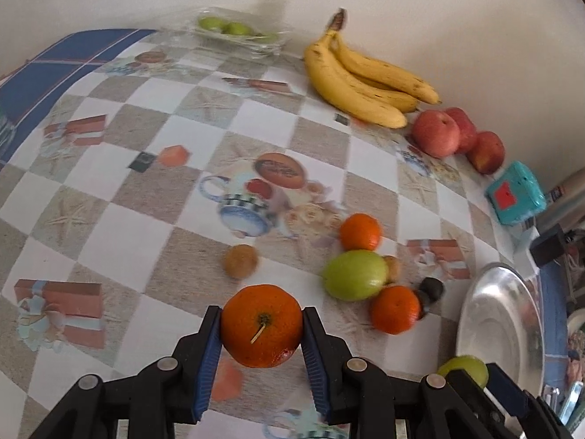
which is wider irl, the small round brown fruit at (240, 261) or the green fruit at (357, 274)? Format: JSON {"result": "green fruit"}
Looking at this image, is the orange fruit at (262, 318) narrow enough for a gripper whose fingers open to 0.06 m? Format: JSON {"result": true}
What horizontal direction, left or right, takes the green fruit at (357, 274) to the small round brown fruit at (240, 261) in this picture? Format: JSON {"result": "left"}
